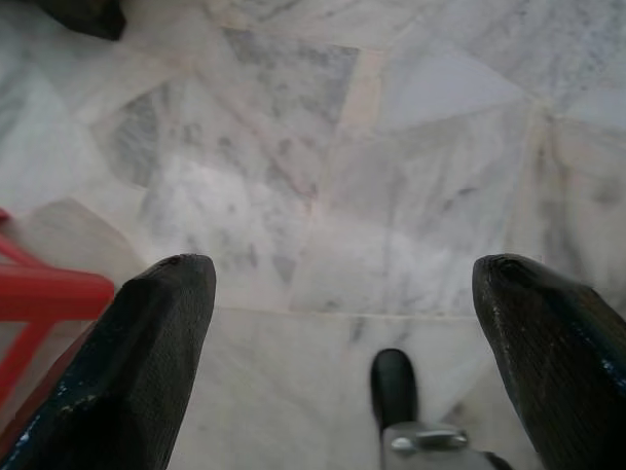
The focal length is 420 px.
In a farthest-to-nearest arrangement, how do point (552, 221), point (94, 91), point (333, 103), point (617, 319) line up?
point (94, 91) > point (333, 103) > point (552, 221) > point (617, 319)

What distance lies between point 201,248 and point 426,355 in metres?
0.421

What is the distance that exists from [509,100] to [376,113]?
0.760ft

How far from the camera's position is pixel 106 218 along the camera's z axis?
2.686 feet

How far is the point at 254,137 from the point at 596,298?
760mm

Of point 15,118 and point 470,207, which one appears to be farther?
point 15,118

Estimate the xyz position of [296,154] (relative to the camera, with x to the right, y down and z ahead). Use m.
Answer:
(-0.029, -0.144, 0.763)

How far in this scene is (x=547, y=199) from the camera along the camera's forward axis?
68.5cm

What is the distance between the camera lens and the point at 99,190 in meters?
0.837

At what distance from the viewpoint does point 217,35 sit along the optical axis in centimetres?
86.4

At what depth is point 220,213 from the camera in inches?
30.18

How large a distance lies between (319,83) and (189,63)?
280 millimetres

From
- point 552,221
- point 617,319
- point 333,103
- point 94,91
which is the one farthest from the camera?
point 94,91

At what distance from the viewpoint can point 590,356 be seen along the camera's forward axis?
6.1cm

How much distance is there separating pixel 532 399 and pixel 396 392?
22.99 inches

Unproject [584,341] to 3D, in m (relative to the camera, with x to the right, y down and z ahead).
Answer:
(0.040, 0.016, 0.062)

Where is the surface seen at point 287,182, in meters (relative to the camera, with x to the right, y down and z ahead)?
(-0.046, -0.093, 0.752)

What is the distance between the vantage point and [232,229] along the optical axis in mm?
753

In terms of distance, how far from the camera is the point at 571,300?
69 millimetres

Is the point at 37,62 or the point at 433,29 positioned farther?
the point at 37,62

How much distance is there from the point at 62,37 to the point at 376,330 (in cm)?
92.4

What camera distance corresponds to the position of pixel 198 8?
2.908ft

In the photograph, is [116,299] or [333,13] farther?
[333,13]
